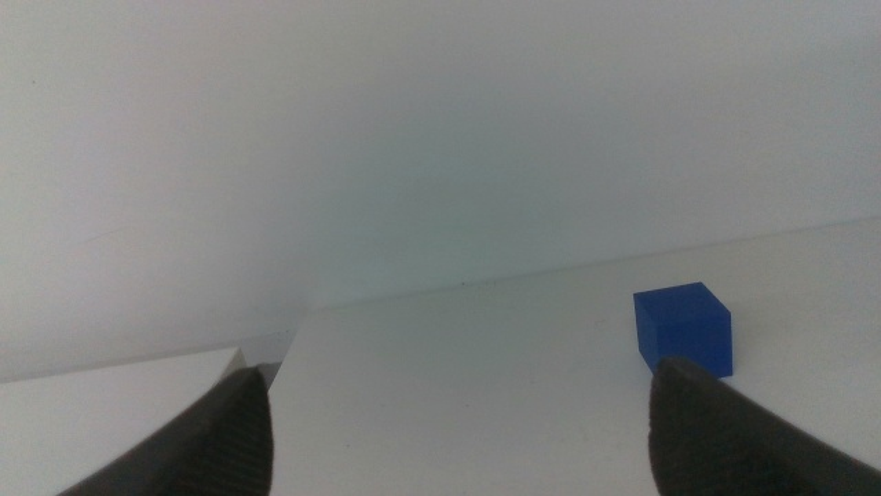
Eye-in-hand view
Estimate the straight-line distance from the gripper tips to the blue cube at pixel (683, 328).
(A) 139 millimetres
(B) 219 millimetres
(C) 547 millimetres
(D) 347 millimetres
D
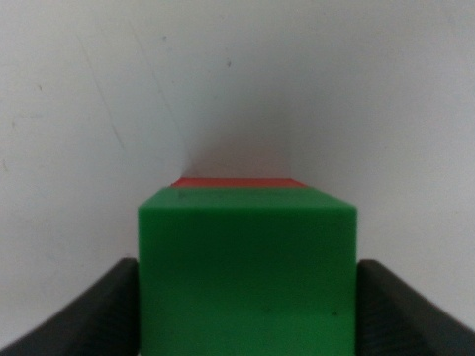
Estimate the straight-line distance from the gripper tips to the green cube at pixel (248, 267).
19 millimetres
